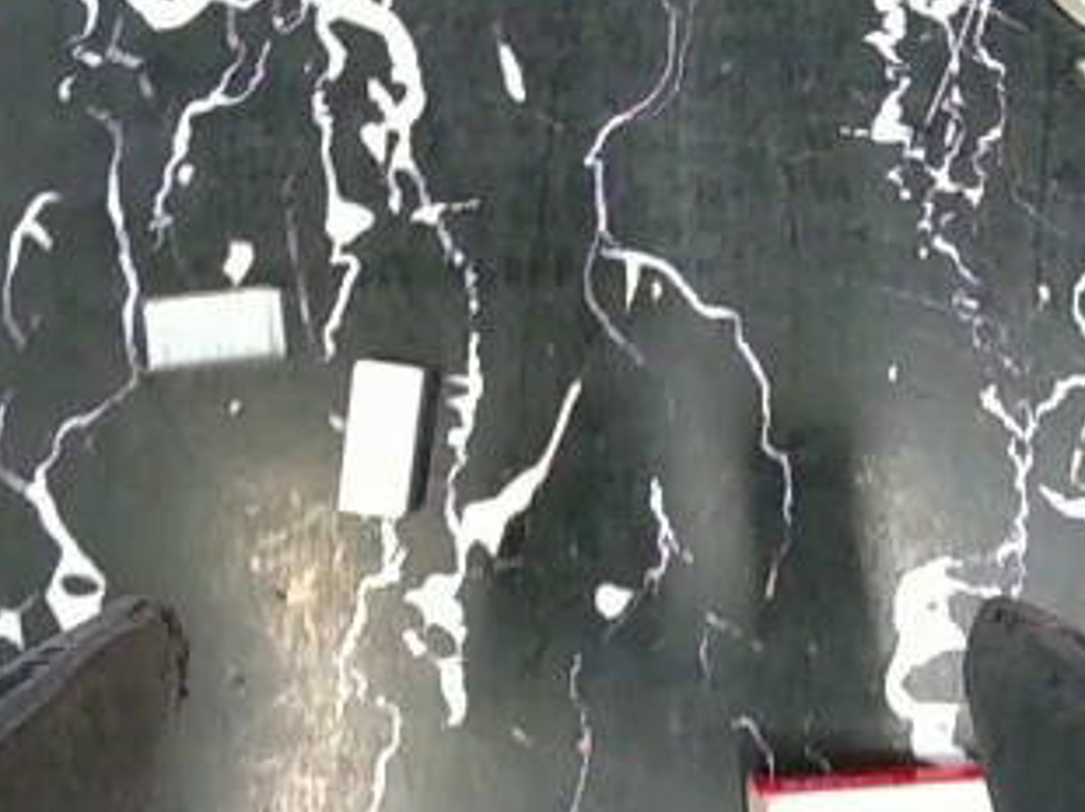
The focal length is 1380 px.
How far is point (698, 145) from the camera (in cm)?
24.3
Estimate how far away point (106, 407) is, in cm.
24.9
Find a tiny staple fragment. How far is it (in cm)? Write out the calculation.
Position in the image: (204, 330)
Opposite edges: (146, 335), (286, 321)
Span in the image = √((286 − 146)² + (335 − 321)²) = 141 px
Physical span ≈ 2.6 cm
Distance from the camera = focal length × physical span / span in the image = 1380 × 2.6 / 141 = 25.4 cm
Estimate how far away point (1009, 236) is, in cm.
24.2
